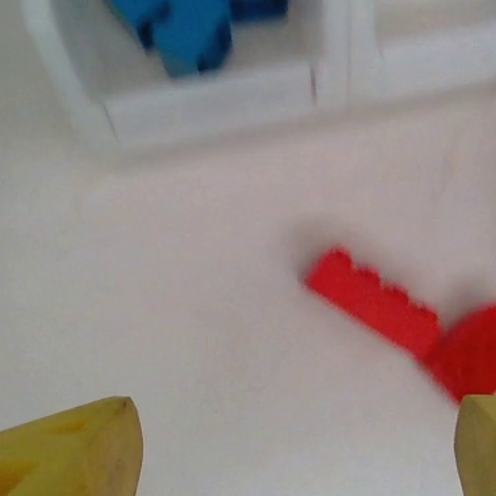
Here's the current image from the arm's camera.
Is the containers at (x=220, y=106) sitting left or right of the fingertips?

Left.

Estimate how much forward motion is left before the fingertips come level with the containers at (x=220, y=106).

Roughly 163 millimetres.

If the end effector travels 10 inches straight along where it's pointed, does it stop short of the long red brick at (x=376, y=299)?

No.

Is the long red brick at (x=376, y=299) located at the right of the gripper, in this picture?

Yes.

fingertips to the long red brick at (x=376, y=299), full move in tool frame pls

37 millimetres to the right, 61 millimetres down, 132 millimetres forward.

